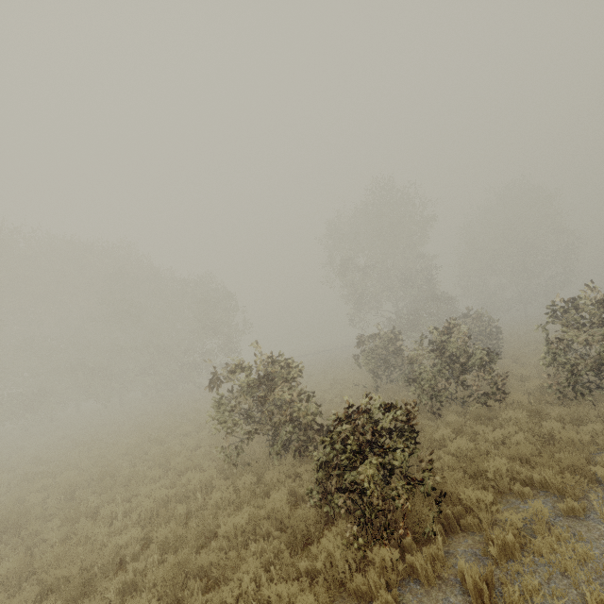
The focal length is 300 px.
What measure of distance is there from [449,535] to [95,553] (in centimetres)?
699

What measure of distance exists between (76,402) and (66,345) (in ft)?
23.8

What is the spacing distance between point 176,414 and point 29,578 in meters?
14.5

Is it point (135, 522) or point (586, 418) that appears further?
point (586, 418)

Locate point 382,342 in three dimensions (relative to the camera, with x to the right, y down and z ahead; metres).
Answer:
(4.25, 2.11, 15.89)

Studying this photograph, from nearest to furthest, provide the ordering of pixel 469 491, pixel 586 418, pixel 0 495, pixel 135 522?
pixel 469 491, pixel 135 522, pixel 586 418, pixel 0 495

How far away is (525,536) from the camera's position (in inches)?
191

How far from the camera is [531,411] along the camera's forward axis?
29.4 feet

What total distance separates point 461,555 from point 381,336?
12.7 metres

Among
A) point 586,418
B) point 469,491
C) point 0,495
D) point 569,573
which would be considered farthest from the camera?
point 0,495

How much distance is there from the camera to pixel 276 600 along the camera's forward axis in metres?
4.26

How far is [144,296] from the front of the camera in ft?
99.8

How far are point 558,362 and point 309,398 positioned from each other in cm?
835

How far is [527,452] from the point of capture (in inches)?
265

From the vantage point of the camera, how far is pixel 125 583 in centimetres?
543

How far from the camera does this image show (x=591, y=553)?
4133 millimetres

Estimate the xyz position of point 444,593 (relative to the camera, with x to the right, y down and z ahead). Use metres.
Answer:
(1.95, 4.00, 4.14)

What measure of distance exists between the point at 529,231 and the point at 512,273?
18.3ft

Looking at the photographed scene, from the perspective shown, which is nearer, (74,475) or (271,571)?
(271,571)

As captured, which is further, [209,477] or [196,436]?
[196,436]

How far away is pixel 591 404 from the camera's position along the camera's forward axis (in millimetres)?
9156

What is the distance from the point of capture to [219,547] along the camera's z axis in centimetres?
593
